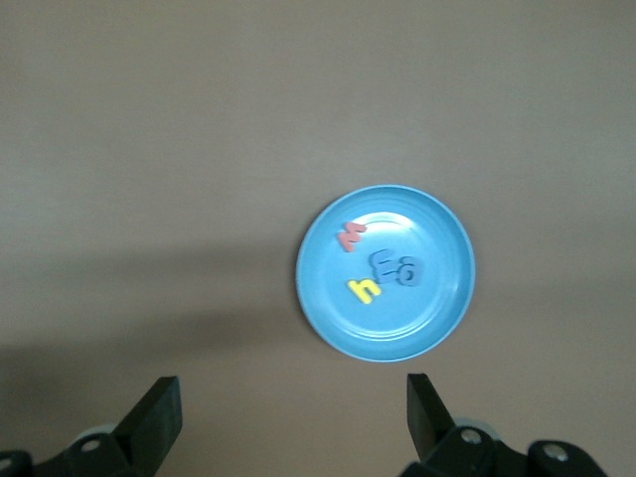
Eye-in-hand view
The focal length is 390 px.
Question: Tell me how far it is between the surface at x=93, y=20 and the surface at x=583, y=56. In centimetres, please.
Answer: ~54.9 cm

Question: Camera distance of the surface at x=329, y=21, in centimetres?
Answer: ~42.2 cm

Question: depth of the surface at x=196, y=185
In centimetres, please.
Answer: ~42.4 cm

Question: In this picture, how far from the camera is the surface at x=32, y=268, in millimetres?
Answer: ~418 mm

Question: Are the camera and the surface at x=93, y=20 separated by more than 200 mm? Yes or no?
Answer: yes

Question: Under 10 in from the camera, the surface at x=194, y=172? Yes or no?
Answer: no

